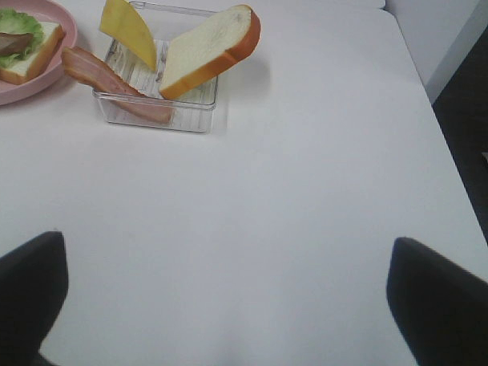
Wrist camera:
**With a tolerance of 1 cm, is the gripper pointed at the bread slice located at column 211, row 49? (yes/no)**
No.

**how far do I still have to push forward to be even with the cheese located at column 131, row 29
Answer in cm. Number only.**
42.7

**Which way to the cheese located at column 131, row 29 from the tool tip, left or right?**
left

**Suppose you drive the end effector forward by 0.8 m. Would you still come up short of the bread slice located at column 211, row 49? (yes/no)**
No.

